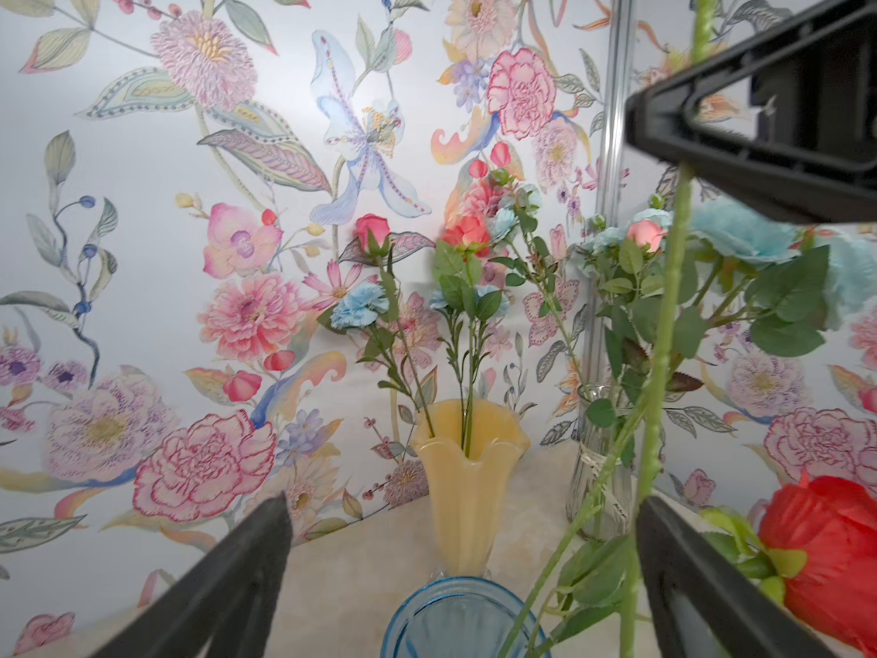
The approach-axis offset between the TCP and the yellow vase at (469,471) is 0.23 m.
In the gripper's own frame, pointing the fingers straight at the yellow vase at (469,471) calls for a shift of 0.01 m right and 0.26 m down.
